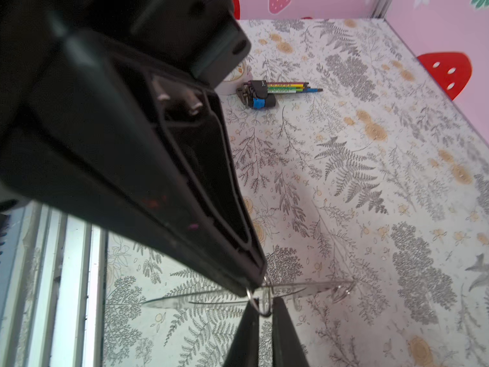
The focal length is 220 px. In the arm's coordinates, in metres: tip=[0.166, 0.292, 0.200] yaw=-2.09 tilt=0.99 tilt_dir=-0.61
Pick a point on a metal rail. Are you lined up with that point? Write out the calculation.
Metal rail: at (60, 284)
Where the gripper would land if lowered straight down: (240, 315)
Offset right in the picture ~ -0.209 m
Offset up in the picture ~ 0.031 m
Picture right, in the arm's axes = (cos(yaw), sin(yaw)) = (cos(-2.09), sin(-2.09)) = (-0.496, -0.868)
Picture up, in the arm's axes = (-sin(yaw), cos(yaw)) = (0.868, -0.496)
Move = offset right * picture right + offset up * picture up = -0.209 * (-0.496, -0.868) + 0.031 * (0.868, -0.496) = (0.131, 0.166) m
New position = tip + move = (0.166, 0.292) + (0.131, 0.166) = (0.297, 0.458) m
Distance to move = sqrt(0.131**2 + 0.166**2) = 0.211 m
Lined up (within 0.02 m)? 0.211 >= 0.02, so no
